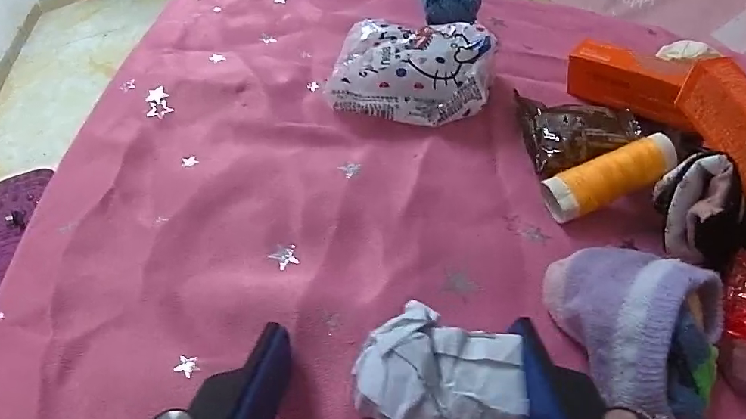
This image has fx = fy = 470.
To be at the purple sock located at (634, 322), must the brown wrapper go farther from the camera or closer to it? Answer: closer
To bring the purple sock located at (634, 322) to the crumpled pale-blue paper ball, is the motion to the right or to the left in the image? Answer: left
Which direction, right or left, would a robot push the black-and-white sock located at (704, 209) to get it to the brown wrapper? Answer: left
In terms of distance from the camera, is the black-and-white sock located at (704, 209) closer or farther than the white cartoon-print packet? Answer: closer
Which vertical direction in the frame gets the black-and-white sock located at (704, 209) over to the white cartoon-print packet? Answer: up
From the camera's view, to reach the brown wrapper, which way must the white cartoon-print packet travel horizontally? Answer: right
Taking the crumpled pale-blue paper ball as the reference, is the brown wrapper closer or farther from the camera's point of view? Answer: farther
The crumpled pale-blue paper ball won't move. To reach it, does the white cartoon-print packet go up or down in the image? Answer: down
